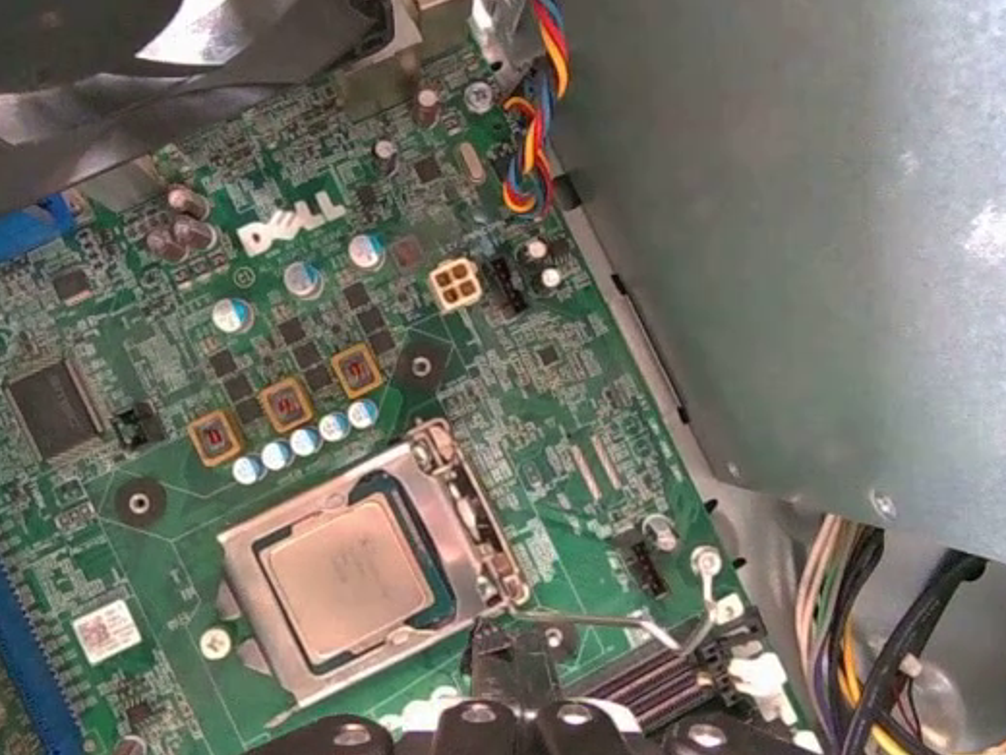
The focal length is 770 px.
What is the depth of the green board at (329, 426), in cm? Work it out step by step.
Physical size ≈ 16.0 cm
Opposite edges: (8, 571), (604, 303)
Size in the image = √((604 - 8)² + (571 - 303)²) = 653 px
Depth = focal length · physical size / size in the image = 770 · 16.0 / 653 = 18.9 cm
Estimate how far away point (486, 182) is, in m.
0.199
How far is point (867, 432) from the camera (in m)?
0.128
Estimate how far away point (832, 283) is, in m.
0.118
